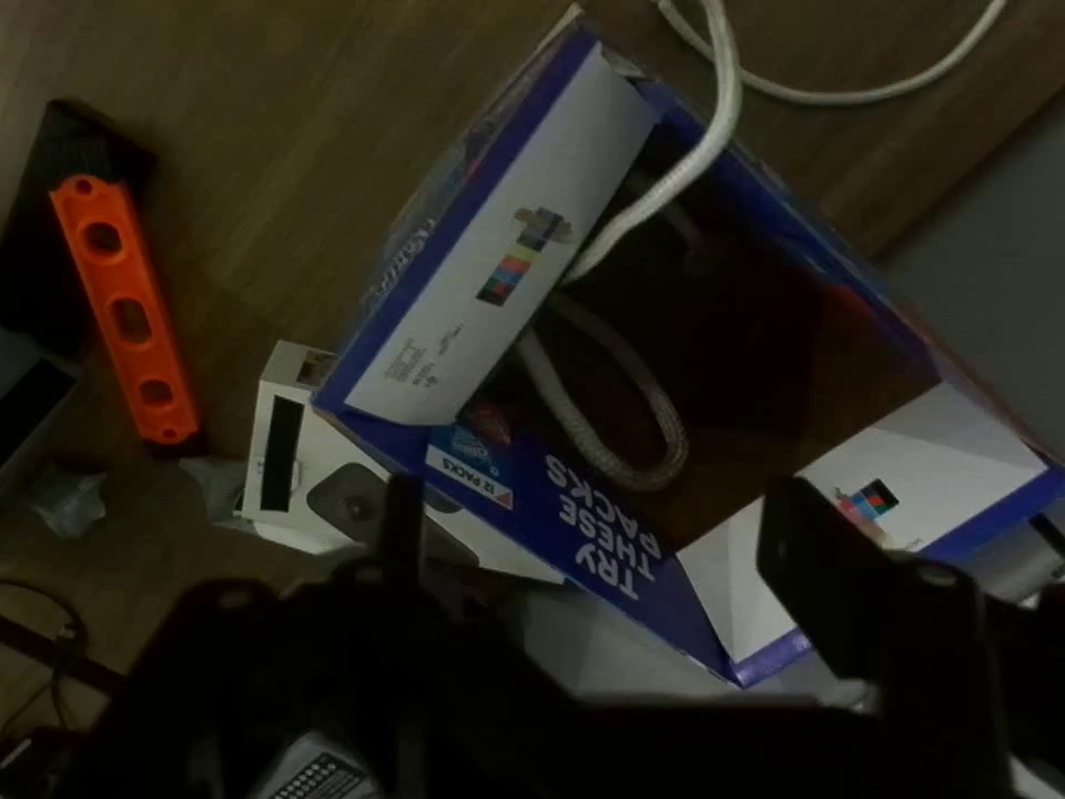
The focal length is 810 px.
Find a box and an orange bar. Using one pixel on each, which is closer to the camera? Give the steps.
Box: pixel (910, 420), depth ~ 37.2 cm
Orange bar: pixel (95, 212), depth ~ 48.4 cm
Depths: 37.2 < 48.4
Closer: box
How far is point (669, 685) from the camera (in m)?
0.487
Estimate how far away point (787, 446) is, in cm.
44.3
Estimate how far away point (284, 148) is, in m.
0.498
